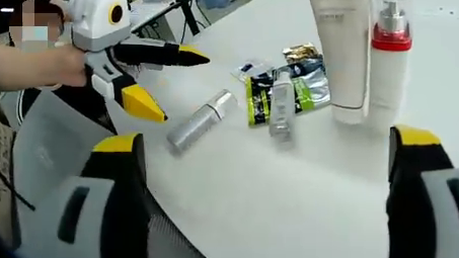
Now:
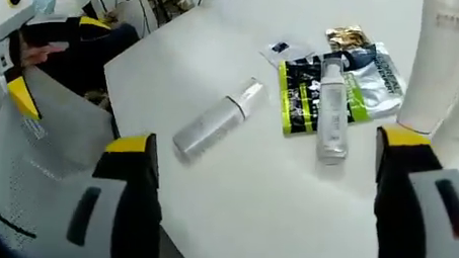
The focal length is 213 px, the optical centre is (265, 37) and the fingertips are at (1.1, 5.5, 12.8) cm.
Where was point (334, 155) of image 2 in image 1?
[280, 130]
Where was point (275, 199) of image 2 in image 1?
[245, 172]
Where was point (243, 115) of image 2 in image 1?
[219, 116]
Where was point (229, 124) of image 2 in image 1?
[208, 123]
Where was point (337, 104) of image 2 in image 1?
[283, 98]
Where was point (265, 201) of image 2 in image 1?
[238, 174]
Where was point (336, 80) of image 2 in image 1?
[284, 82]
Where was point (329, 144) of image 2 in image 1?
[276, 123]
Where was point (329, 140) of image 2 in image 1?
[276, 121]
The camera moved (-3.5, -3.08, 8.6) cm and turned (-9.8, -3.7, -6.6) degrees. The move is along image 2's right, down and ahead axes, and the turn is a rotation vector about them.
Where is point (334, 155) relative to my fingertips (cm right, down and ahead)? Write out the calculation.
In image 1: (280, 130)
Lens distortion: too large to triangulate
Depth by eye: about 15.4 cm
Right of the camera: about 5.8 cm
Down from the camera: about 10.0 cm
From the fingertips = (right, down, depth) - fingertips = (5.8, 10.0, 15.4) - (1.1, 5.5, 12.8) = (4.7, 4.5, 2.6) cm
Is that point where the fingertips would close? no
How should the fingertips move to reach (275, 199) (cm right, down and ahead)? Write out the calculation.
In image 1: (245, 172)
Lens distortion: too large to triangulate
Depth by eye: about 15.2 cm
Right of the camera: about 0.8 cm
Down from the camera: about 14.7 cm
From the fingertips = (right, down, depth) - fingertips = (0.8, 14.7, 15.2) - (1.1, 5.5, 12.8) = (-0.3, 9.2, 2.4) cm
Is that point where the fingertips would close? no
